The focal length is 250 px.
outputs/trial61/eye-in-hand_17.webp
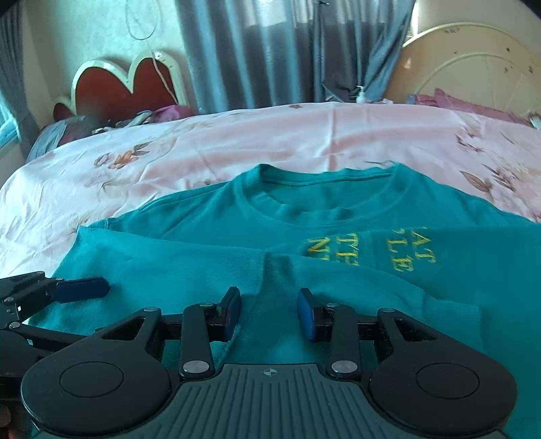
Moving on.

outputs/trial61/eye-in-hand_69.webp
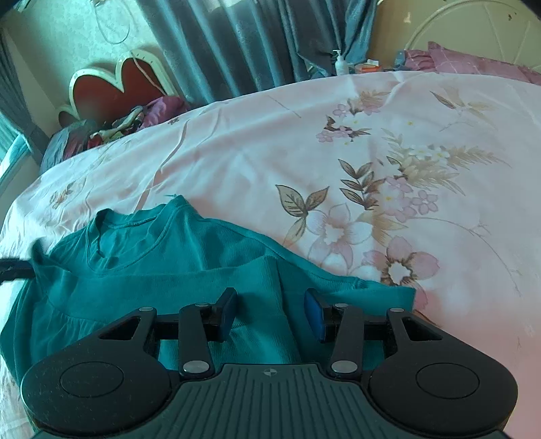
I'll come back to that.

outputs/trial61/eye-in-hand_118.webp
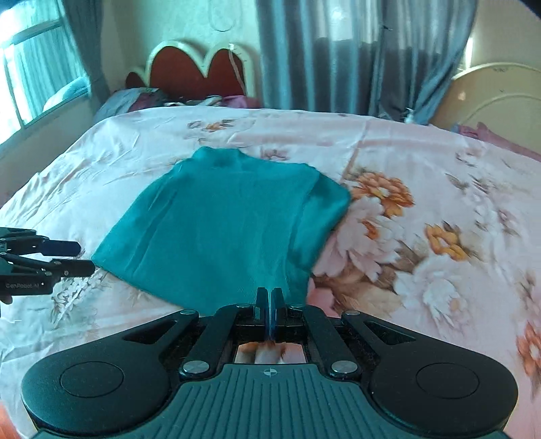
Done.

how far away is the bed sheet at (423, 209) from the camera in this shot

0.292m

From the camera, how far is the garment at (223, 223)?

0.265m

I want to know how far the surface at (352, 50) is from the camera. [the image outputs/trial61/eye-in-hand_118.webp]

1.116m

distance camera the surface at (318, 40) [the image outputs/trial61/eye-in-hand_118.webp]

1.160m

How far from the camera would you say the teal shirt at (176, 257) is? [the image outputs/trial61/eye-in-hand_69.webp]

0.202m

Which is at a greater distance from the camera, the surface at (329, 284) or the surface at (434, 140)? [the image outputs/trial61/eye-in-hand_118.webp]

the surface at (434, 140)

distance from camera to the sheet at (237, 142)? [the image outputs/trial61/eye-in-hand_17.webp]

0.327m

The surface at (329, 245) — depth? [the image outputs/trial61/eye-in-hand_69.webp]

0.175m

